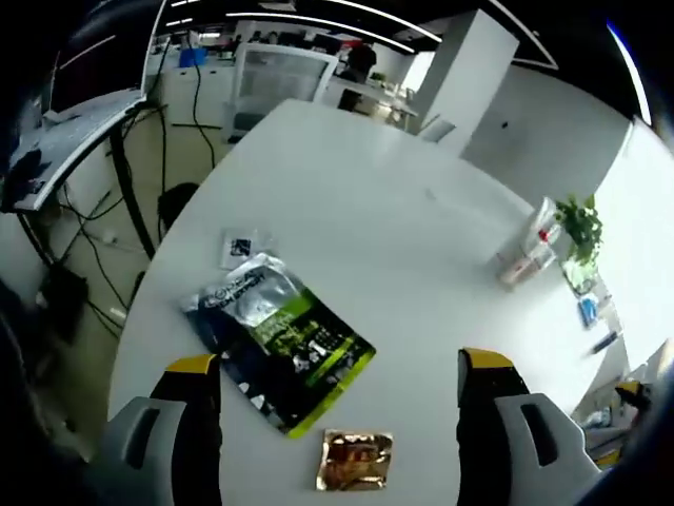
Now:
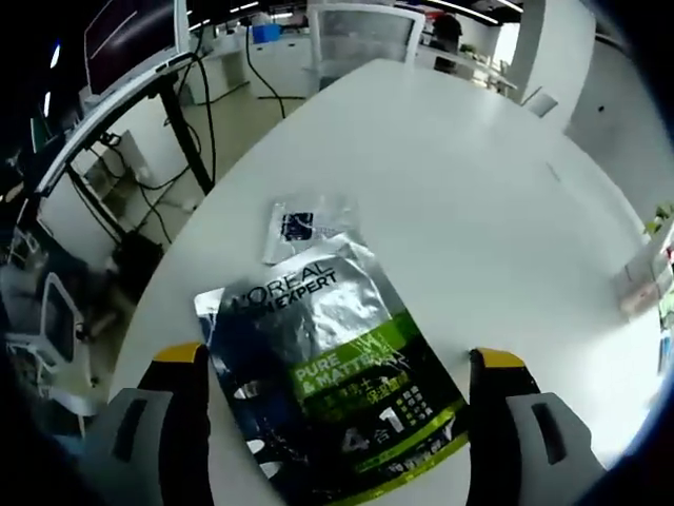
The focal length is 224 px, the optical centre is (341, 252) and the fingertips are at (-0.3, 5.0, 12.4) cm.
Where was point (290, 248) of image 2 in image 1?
[236, 262]
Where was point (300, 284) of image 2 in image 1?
[245, 283]
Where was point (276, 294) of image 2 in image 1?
[232, 291]
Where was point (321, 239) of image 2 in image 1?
[253, 256]
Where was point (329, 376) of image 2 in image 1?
[275, 329]
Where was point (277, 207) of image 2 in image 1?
[227, 234]
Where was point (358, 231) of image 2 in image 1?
[273, 250]
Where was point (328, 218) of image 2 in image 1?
[259, 244]
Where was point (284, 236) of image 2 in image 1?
[233, 254]
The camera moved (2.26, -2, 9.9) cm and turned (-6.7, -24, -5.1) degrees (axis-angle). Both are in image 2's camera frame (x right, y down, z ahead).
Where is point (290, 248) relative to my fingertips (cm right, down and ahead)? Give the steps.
Same point in image 1: (236, 262)
Lens distortion: too large to triangulate
Depth by eye ≈ 14.9 cm
Right of the camera = (x - centre x) · depth / focal length = (290 - 341) · 14.9 / 224 = -3.4 cm
Down from the camera = (y - centre y) · depth / focal length = (248 - 252) · 14.9 / 224 = -0.3 cm
Offset = (right, down, depth) - fingertips = (-3.4, -0.3, 14.9) - (-0.3, 5.0, 12.4) = (-3.1, -5.3, 2.5) cm
Between the fingers? no
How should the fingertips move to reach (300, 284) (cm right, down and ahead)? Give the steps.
Same point in image 1: (245, 283)
Lens distortion: too large to triangulate
Depth by eye ≈ 13.4 cm
Right of the camera = (x - centre x) · depth / focal length = (300 - 341) · 13.4 / 224 = -2.5 cm
Down from the camera = (y - centre y) · depth / focal length = (284 - 252) · 13.4 / 224 = 1.9 cm
Offset = (right, down, depth) - fingertips = (-2.5, 1.9, 13.4) - (-0.3, 5.0, 12.4) = (-2.2, -3.1, 1.0) cm
Between the fingers? no
